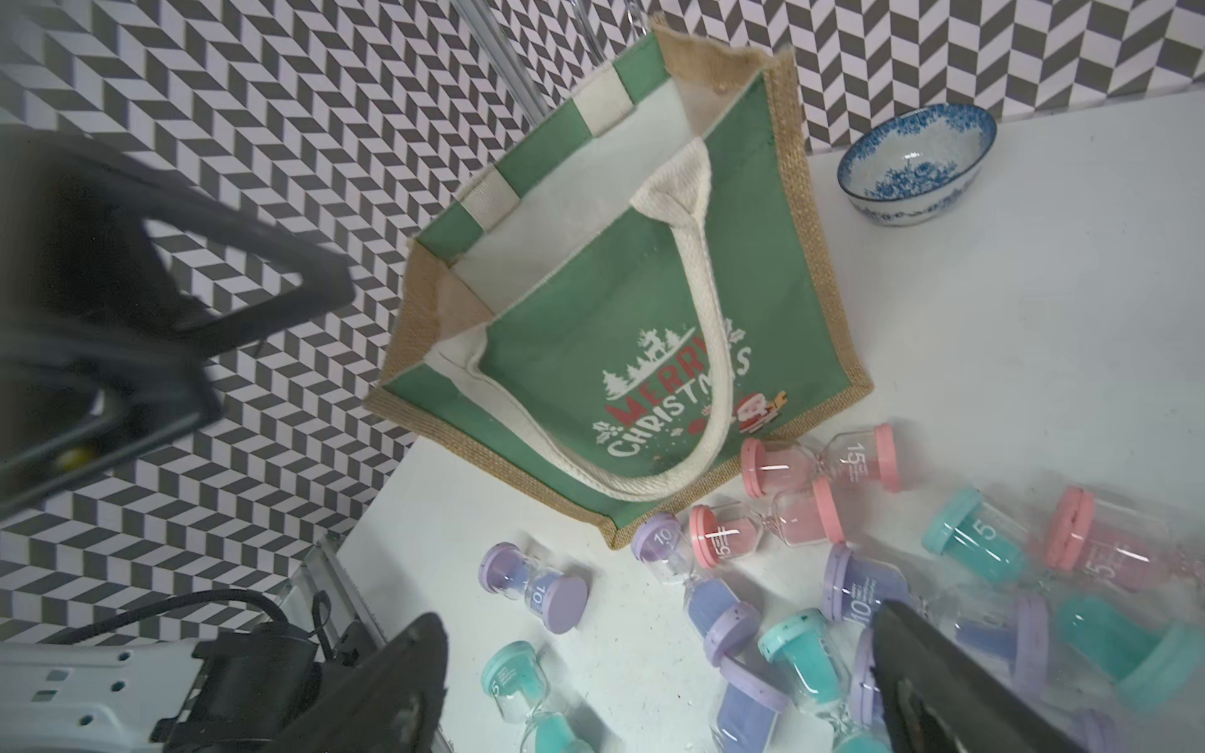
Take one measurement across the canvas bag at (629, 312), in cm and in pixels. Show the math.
Physical size ≈ 24.5 cm
Edge pixels: (454, 452), (808, 172)
Apparent size = sqrt((808 - 454)^2 + (452 - 172)^2) = 451 px
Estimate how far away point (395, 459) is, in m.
0.70
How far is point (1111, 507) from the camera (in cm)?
22.9
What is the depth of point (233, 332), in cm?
14.1
